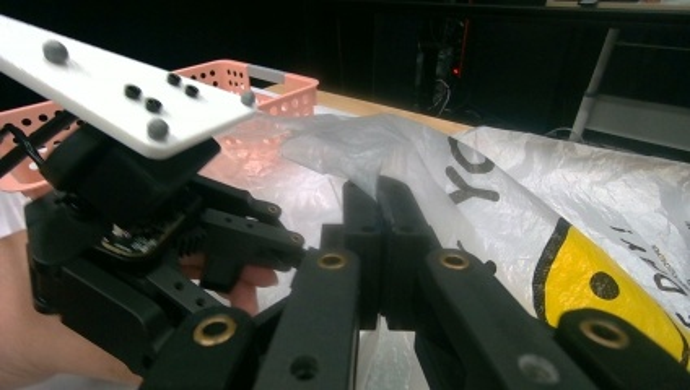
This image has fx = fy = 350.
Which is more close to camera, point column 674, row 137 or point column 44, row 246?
point column 44, row 246
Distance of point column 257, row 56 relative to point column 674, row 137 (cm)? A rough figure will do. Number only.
155
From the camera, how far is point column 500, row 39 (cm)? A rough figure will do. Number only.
161
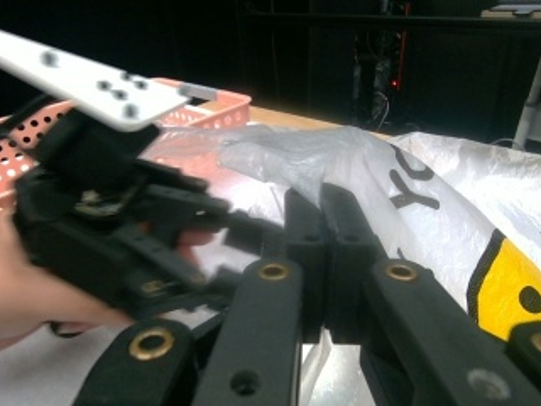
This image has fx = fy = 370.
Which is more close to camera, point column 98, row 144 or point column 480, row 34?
point column 98, row 144
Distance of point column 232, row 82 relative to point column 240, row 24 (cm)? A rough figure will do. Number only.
23
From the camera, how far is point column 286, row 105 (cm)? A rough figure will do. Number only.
161
